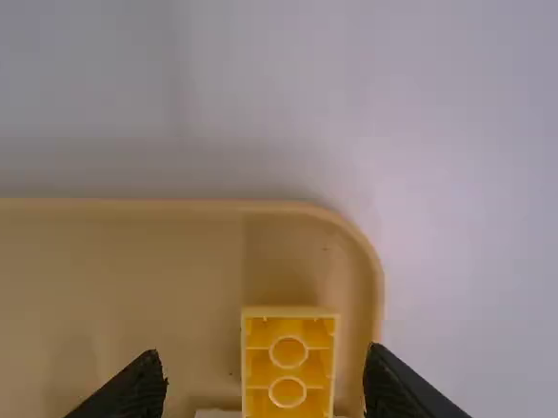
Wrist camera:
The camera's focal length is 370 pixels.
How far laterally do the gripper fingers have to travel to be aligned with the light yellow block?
0.009 m to the right.

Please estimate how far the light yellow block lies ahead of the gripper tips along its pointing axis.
About 0.032 m.

